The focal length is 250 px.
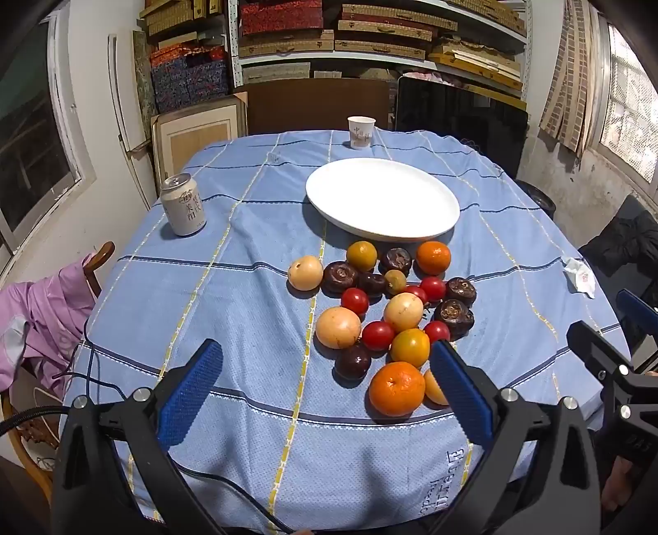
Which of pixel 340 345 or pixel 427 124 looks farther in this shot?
pixel 427 124

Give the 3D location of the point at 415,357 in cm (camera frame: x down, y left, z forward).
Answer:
(7.6, -8.0, 20.5)

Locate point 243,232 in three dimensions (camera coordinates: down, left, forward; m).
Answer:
(-0.058, 0.122, 0.361)

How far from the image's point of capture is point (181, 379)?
0.073 m

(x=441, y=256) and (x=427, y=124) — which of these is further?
(x=427, y=124)

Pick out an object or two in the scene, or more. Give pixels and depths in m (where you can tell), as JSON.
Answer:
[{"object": "empty white plate", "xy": [383, 198], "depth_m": 0.428}, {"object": "drink can", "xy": [183, 205], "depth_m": 0.333}, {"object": "crumpled tissue", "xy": [581, 277]}, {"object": "paper cup", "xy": [361, 132], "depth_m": 0.579}]

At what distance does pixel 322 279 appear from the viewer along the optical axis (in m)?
0.292

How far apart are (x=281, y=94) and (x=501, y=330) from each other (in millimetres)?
1490

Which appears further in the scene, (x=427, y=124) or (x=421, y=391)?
(x=427, y=124)

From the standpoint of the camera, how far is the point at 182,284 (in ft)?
0.978

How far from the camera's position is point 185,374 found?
0.248ft

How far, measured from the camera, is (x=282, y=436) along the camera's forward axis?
7.06 inches

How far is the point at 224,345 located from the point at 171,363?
0.067 m

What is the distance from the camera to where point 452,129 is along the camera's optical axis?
1.222 meters

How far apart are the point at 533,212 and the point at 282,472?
2.096ft

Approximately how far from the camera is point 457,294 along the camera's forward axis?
0.264 meters

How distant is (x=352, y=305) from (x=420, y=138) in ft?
2.287

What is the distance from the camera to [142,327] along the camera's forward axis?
24.8cm
